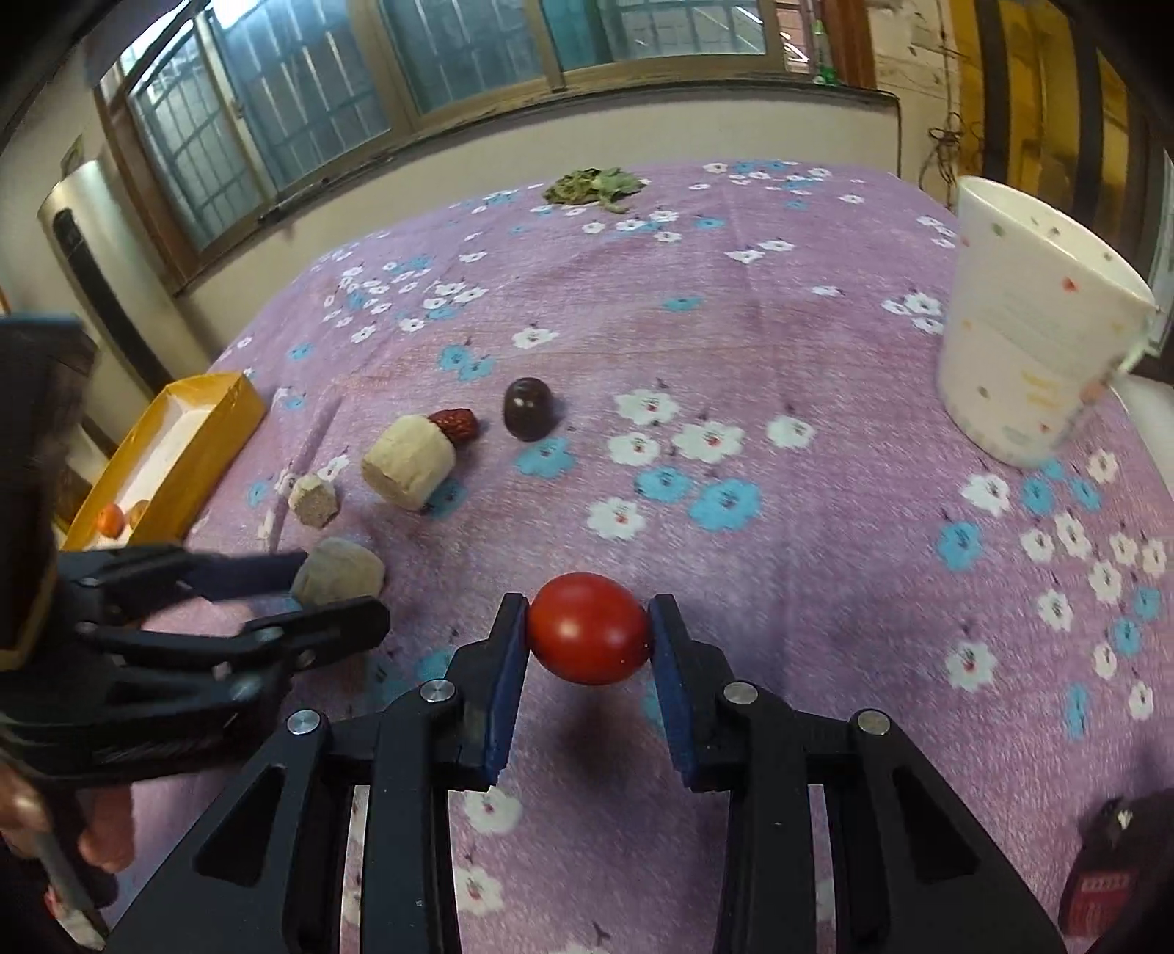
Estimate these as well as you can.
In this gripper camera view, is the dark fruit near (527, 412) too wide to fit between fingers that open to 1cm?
Yes.

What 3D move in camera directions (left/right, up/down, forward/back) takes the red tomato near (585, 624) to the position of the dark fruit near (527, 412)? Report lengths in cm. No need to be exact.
Left by 2cm; up by 6cm; forward by 9cm.

